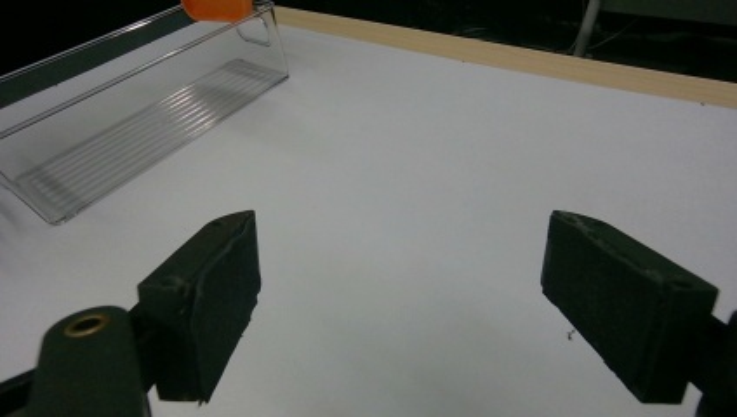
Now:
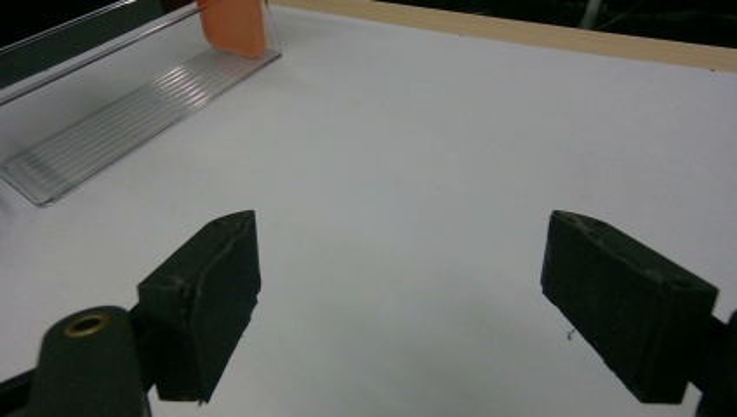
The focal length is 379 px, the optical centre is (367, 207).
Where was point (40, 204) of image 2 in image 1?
[54, 222]
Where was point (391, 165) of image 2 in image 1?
[397, 190]
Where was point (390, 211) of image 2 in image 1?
[396, 235]
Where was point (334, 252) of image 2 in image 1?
[343, 275]
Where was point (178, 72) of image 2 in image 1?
[186, 91]
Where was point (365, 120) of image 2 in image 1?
[371, 144]
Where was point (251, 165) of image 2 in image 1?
[260, 187]
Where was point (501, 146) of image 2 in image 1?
[502, 173]
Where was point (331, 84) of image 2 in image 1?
[337, 107]
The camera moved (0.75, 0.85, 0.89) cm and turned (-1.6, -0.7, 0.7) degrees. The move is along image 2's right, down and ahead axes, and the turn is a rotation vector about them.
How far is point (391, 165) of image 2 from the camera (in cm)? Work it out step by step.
Same point in image 1: (397, 190)
Lens distortion: small
With the camera's turn undone = (397, 190) rotated by (1.6, 0.7, -0.7) degrees = (401, 179)
Disparity in y = 179 - 165 = 14 px
Pixels from centre = 179 - 207 = -28 px
Depth = (focal length * move down - pixels from centre * move ahead) / disparity = (379 * 0.85 - (-28) * 0.89) / 14 = (322.15 - (-24.92)) / 14 = 347.07 / 14 = 24.8 cm
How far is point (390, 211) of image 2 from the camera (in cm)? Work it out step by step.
Same point in image 1: (396, 235)
Lens distortion: small
With the camera's turn undone = (396, 235) rotated by (1.6, 0.7, -0.7) degrees = (401, 224)
Disparity in y = 224 - 211 = 13 px
Pixels from centre = 224 - 207 = 17 px
Depth = (focal length * move down - pixels from centre * move ahead) / disparity = (379 * 0.85 - 17 * 0.89) / 13 = (322.15 - 15.13) / 13 = 307.02 / 13 = 23.6 cm
